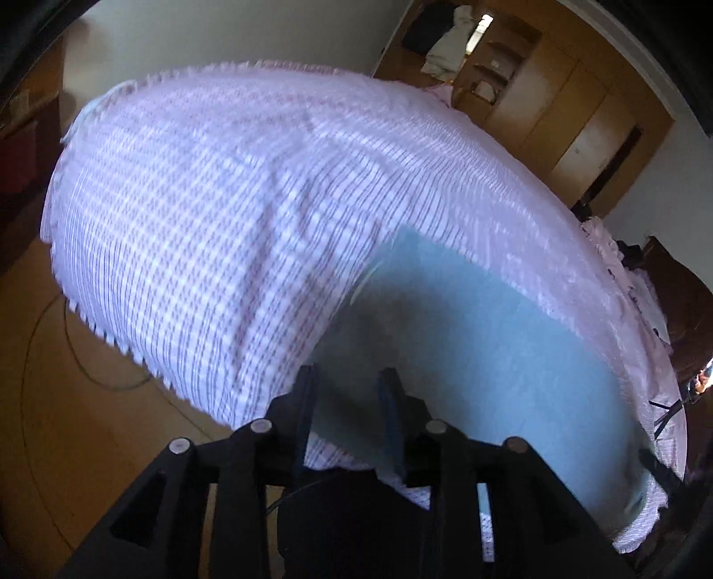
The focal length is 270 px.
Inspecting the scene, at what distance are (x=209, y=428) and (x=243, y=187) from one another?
51.8cm

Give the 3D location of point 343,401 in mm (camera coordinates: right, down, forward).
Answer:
(-1, 52, 137)

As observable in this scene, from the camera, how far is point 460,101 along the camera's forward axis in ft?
6.88

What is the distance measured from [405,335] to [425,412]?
0.244 feet

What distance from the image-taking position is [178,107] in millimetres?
181

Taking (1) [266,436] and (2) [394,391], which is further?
(2) [394,391]

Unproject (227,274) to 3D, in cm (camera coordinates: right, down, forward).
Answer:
(-7.1, -1.8, 15.4)

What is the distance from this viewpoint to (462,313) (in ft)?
0.57

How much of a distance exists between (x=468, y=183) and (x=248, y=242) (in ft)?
1.04

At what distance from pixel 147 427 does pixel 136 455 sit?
7.2 centimetres

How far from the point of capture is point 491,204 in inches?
12.86

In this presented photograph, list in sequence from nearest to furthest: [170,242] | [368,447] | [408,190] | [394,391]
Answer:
[394,391], [368,447], [170,242], [408,190]

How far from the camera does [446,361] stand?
158 millimetres

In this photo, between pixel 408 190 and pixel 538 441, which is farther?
pixel 408 190

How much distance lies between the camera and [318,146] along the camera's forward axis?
21.6cm

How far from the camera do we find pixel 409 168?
0.27 m

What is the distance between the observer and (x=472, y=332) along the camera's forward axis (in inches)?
6.69
